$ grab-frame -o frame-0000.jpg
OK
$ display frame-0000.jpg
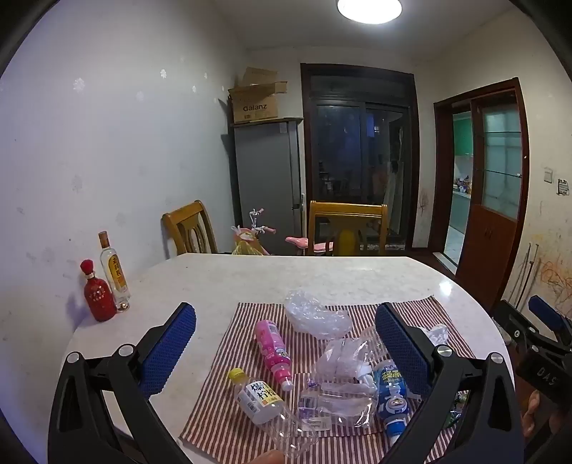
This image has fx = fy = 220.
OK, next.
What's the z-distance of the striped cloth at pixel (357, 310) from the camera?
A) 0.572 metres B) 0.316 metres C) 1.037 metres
A) 0.572 metres
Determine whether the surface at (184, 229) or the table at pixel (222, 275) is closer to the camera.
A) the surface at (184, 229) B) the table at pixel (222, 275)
B) the table at pixel (222, 275)
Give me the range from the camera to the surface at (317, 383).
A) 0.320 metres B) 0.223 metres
A) 0.320 metres
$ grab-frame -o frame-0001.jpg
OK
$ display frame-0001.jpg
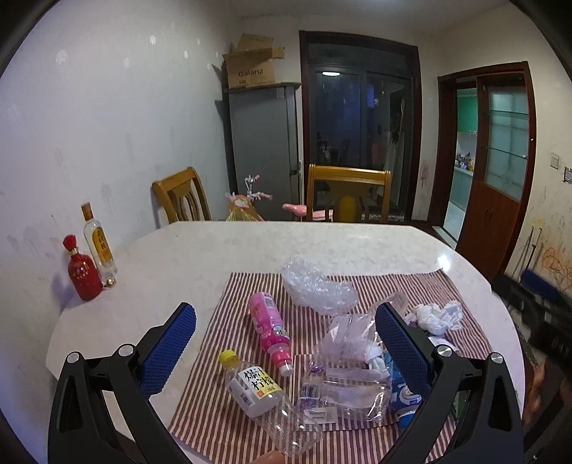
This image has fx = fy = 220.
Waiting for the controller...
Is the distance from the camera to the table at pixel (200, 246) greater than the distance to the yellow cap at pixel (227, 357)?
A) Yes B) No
A) Yes
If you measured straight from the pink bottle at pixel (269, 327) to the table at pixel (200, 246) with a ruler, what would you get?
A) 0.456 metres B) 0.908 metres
A) 0.456 metres
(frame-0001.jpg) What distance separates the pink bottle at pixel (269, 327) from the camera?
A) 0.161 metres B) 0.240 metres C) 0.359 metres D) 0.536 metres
C) 0.359 metres
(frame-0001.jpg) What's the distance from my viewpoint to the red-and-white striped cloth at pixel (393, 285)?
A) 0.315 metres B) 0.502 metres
B) 0.502 metres
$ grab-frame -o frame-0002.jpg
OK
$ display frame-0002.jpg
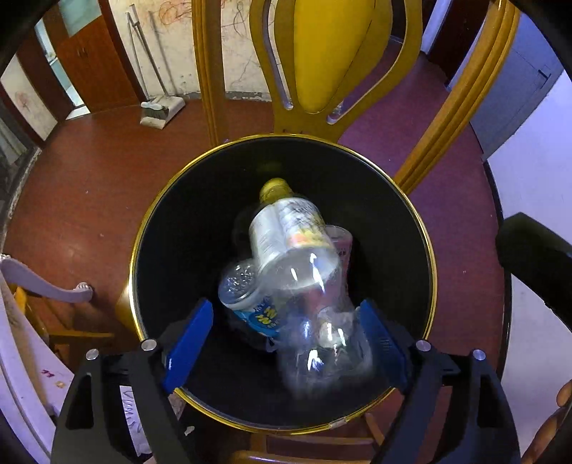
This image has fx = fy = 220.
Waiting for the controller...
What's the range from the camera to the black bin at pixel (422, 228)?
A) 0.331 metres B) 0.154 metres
B) 0.154 metres
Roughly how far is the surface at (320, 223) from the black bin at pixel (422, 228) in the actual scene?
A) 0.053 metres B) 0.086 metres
B) 0.086 metres
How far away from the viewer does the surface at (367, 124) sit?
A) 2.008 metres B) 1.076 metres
B) 1.076 metres
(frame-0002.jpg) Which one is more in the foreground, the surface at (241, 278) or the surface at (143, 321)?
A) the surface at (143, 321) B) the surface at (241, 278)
A) the surface at (143, 321)
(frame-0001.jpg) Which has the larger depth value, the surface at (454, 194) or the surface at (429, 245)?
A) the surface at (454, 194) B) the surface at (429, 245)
A) the surface at (454, 194)
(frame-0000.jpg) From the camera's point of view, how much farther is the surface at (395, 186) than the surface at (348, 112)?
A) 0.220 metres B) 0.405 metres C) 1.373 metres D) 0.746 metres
B) 0.405 metres
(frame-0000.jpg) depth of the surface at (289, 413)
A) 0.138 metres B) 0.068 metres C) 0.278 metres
C) 0.278 metres
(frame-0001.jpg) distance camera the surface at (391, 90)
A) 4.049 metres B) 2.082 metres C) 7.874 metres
B) 2.082 metres
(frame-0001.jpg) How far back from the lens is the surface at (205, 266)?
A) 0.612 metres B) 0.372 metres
A) 0.612 metres
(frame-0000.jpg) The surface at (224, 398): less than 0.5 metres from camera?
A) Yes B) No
A) Yes
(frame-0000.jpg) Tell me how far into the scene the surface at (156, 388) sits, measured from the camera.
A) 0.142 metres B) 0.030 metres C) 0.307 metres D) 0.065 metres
D) 0.065 metres
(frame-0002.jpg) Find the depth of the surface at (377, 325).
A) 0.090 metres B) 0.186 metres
A) 0.090 metres
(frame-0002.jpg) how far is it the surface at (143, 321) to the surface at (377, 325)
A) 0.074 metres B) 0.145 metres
B) 0.145 metres
